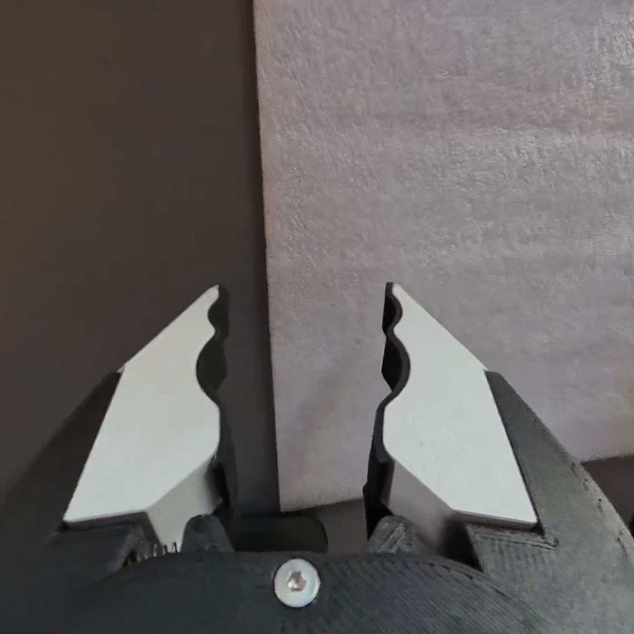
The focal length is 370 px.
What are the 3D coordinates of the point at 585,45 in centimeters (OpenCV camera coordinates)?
(11.1, -11.2, 16.0)

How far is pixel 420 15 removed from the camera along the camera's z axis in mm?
143

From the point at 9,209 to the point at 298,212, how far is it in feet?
0.34

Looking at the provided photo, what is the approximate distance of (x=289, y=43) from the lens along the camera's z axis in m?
0.14

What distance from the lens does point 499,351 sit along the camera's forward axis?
18.8cm

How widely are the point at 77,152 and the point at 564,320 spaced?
8.90 inches

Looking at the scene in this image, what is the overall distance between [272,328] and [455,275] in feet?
0.28

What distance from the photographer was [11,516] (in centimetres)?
6.0

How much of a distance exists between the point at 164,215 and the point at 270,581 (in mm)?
130

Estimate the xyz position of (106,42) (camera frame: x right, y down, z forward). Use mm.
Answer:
(-71, -92, 125)

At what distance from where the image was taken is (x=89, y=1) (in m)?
0.12

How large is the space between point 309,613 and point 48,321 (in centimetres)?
14.5

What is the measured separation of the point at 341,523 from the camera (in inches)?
7.67

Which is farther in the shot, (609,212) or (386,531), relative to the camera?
(609,212)

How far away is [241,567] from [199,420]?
0.109 ft

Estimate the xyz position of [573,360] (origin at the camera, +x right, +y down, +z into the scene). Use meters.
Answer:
(0.134, 0.023, 0.199)

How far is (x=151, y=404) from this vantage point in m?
0.08

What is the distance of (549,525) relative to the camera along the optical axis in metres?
0.06

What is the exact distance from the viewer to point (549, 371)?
0.20m
